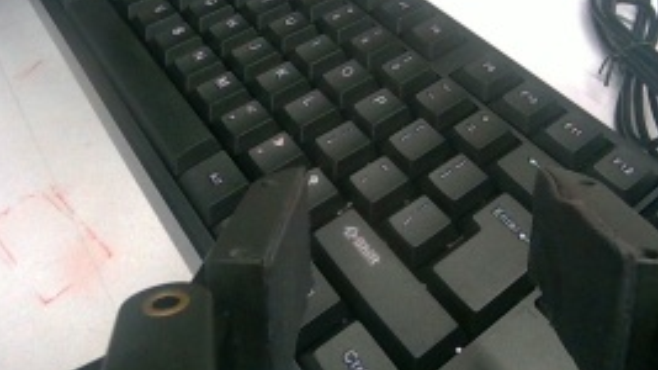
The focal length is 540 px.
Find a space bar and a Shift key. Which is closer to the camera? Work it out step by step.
Space bar: at (176, 131), depth ≈ 17.7 cm
Shift key: at (380, 287), depth ≈ 14.0 cm
Compare the depths: 14.0 < 17.7
Closer: Shift key
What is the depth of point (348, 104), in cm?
18.4
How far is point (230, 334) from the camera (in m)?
0.071
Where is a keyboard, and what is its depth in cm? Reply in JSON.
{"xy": [272, 60], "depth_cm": 19.8}
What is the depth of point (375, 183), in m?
0.159
